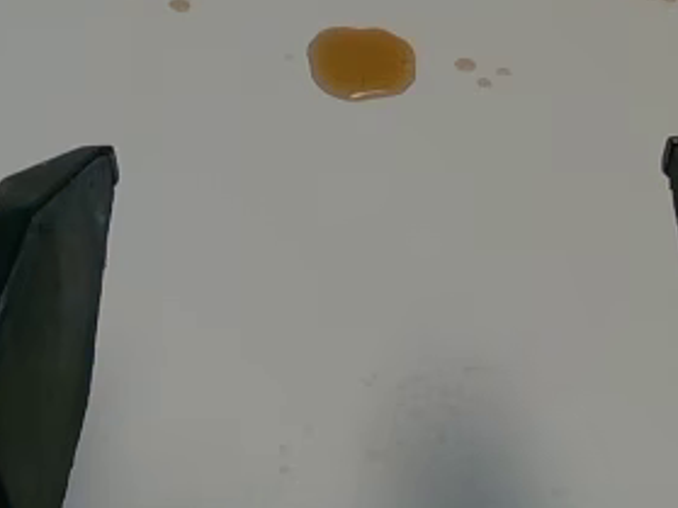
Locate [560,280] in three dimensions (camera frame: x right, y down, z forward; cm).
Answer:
(4.9, 0.5, 21.7)

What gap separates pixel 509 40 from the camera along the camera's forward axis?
27.6 centimetres

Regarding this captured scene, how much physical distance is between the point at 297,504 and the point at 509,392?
0.160 ft

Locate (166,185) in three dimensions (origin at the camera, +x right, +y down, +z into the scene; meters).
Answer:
(-0.040, -0.016, 0.225)

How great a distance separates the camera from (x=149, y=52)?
258 millimetres

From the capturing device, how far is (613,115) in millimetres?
258

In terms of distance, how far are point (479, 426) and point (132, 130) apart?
4.38 inches

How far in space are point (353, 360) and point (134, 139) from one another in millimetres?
82

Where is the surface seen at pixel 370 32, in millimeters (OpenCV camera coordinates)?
(9, -64, 273)

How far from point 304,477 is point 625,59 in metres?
0.163

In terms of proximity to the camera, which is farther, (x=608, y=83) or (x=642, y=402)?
(x=608, y=83)

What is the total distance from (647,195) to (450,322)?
68 millimetres

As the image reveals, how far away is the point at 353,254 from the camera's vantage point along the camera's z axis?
0.217m

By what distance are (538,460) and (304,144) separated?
9.6 centimetres

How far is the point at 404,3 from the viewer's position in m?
0.284

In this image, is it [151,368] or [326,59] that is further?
[326,59]

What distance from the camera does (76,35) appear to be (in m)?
0.260

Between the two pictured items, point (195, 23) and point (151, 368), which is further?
point (195, 23)

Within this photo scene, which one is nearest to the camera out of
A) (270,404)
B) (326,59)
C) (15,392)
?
(15,392)

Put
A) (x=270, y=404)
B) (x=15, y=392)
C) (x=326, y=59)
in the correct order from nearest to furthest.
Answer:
(x=15, y=392), (x=270, y=404), (x=326, y=59)

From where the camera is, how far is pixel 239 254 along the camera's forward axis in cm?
21.4

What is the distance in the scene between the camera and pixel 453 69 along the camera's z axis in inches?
10.44

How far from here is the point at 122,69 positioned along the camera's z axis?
252 mm
